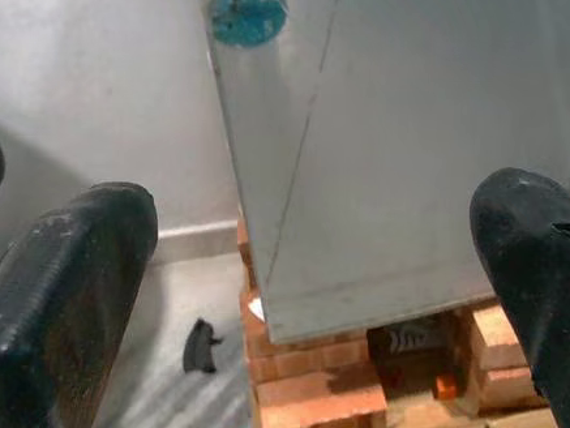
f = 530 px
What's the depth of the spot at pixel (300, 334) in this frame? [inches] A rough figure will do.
31 inches
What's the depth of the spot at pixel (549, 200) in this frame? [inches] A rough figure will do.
3 inches
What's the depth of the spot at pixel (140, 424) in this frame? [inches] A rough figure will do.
38 inches
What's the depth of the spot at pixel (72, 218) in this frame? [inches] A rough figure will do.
3 inches
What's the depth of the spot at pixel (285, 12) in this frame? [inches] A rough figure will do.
20 inches
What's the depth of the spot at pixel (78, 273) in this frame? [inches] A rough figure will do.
3 inches
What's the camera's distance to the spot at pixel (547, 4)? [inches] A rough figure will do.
22 inches
